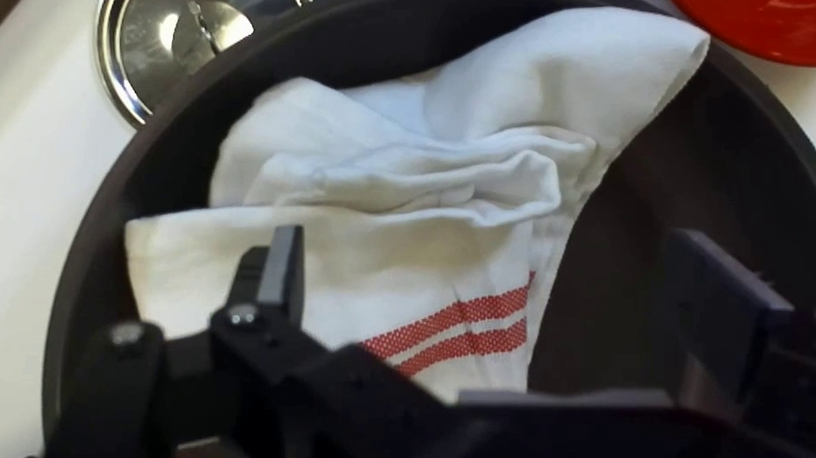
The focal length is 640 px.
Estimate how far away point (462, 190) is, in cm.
23.1
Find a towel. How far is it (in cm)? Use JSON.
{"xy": [431, 170], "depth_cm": 22.5}
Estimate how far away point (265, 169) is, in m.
0.233
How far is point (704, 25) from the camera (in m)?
0.235
